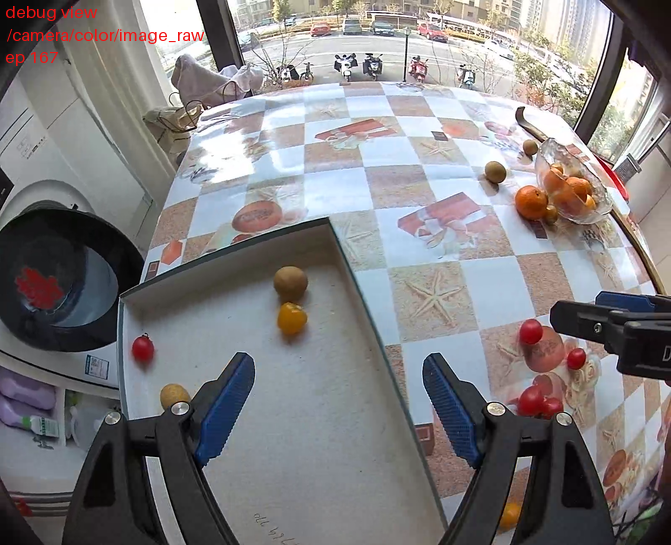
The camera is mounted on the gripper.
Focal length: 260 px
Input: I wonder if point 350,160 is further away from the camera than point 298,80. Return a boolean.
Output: False
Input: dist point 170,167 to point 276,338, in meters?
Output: Around 0.998 m.
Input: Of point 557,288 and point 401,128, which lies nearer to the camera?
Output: Point 557,288.
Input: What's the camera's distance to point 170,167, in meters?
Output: Around 0.784 m.
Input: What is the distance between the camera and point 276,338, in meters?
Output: Around 0.189 m.
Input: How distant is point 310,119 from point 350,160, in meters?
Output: Around 0.125 m.
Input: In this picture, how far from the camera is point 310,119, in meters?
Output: Around 0.320 m.
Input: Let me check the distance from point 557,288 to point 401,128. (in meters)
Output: Around 0.276 m.
